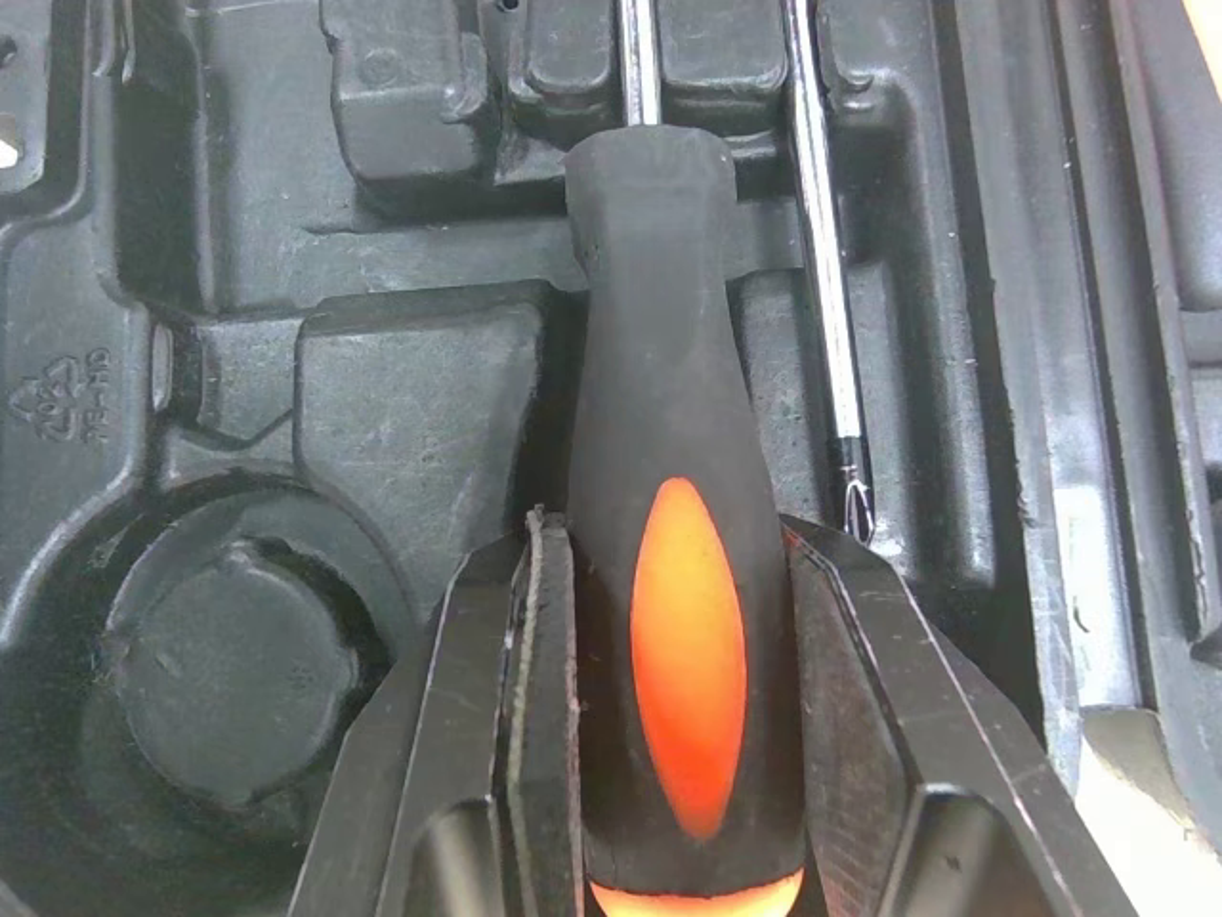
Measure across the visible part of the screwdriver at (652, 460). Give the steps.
Real span ≈ 2.3 cm
Edges: (569, 464), (761, 455)
Span in pixels = √((761 − 569)² + (464 − 455)²) = 192 px
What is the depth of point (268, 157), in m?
0.128
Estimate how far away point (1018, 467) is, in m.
0.093
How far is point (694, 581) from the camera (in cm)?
8.0
